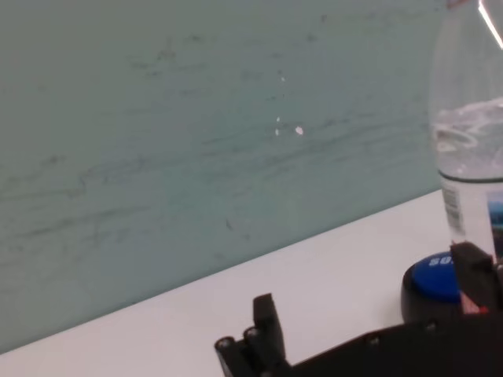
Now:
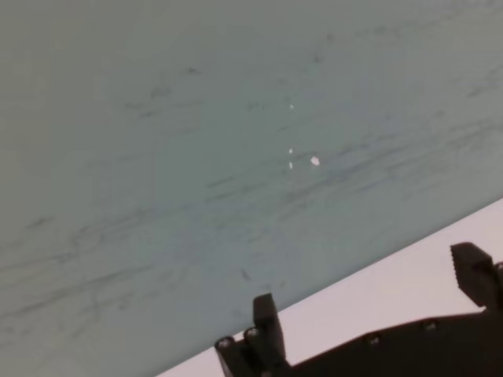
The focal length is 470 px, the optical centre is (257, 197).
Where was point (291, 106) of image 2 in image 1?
[281, 79]
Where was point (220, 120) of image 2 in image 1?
[217, 86]
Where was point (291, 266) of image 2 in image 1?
[268, 221]
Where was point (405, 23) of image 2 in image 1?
[393, 13]
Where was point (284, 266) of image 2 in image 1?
[262, 220]
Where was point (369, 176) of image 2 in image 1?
[346, 149]
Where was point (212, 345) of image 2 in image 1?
[193, 281]
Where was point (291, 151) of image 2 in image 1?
[278, 119]
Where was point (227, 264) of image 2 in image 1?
[212, 213]
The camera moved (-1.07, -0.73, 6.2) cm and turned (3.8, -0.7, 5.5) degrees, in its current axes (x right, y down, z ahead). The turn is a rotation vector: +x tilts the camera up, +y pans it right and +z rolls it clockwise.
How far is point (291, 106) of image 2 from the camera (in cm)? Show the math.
Match in image 1: (281, 79)
Lens distortion: small
With the camera's turn undone = (281, 79) rotated by (-3.8, 0.7, -5.5) degrees = (277, 110)
Disparity in x = 277 - 291 = -14 px
Pixels from centre = 277 - 257 = 20 px
Depth = (focal length * move right - pixels from centre * move ahead) / disparity = (470 * (-1.07) - 20 * 6.2) / (-14) = (-502.9 - 124) / (-14) = -626.9 / (-14) = 44.8 cm
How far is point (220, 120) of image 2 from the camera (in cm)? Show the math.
Match in image 1: (217, 86)
Lens distortion: small
With the camera's turn undone = (217, 86) rotated by (-3.8, 0.7, -5.5) degrees = (214, 122)
Disparity in x = 214 - 220 = -6 px, too small to triangulate
Depth by eye ≈ 43.0 cm
